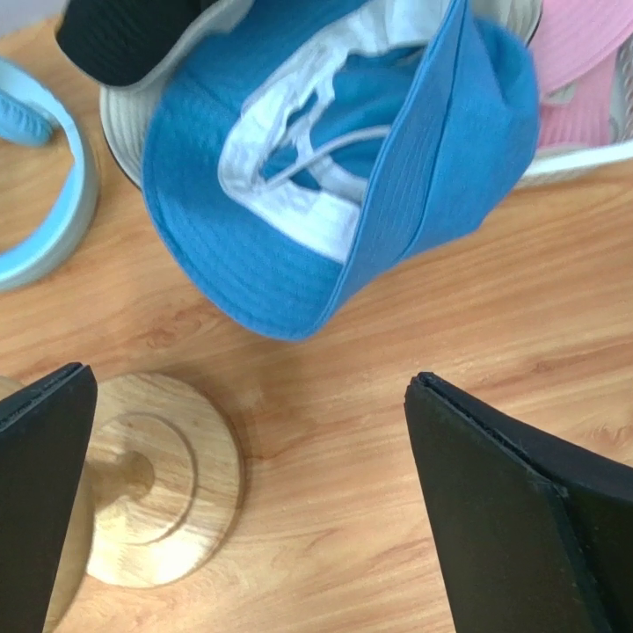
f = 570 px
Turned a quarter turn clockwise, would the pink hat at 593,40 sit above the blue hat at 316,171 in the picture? no
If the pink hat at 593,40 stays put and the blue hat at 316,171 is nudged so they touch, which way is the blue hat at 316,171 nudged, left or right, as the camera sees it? right
